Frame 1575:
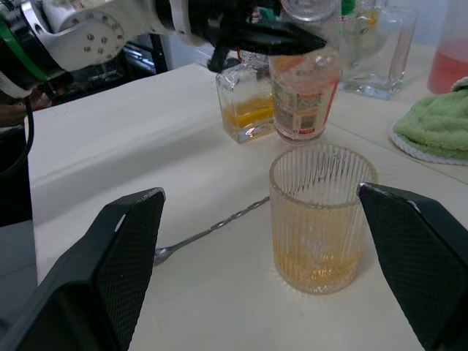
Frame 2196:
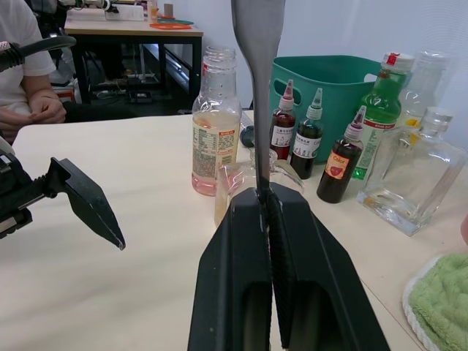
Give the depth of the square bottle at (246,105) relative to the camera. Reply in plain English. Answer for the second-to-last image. Approximately 382 millimeters.
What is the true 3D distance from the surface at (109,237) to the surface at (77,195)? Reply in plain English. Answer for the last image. It comes to 33 millimeters.
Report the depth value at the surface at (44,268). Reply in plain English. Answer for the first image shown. Close to 258 millimeters.
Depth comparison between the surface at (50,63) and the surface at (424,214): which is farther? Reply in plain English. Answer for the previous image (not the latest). The surface at (50,63), by depth.
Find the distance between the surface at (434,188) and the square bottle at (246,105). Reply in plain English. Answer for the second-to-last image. It comes to 233 millimeters.
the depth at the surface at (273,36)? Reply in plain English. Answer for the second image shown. The camera is 81 millimeters from the surface at (273,36).
